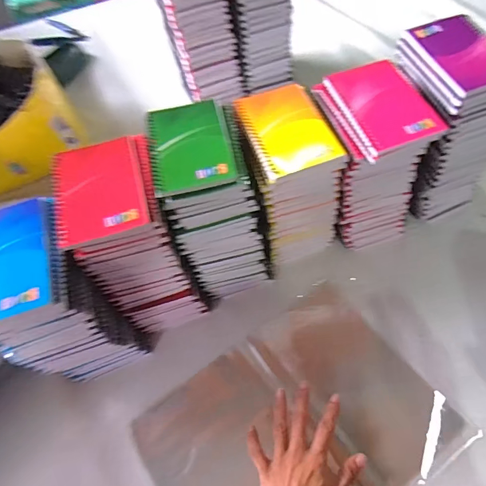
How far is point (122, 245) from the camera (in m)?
0.433
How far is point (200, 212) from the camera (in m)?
0.457
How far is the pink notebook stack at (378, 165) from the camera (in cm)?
51.6
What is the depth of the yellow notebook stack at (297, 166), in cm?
51.1
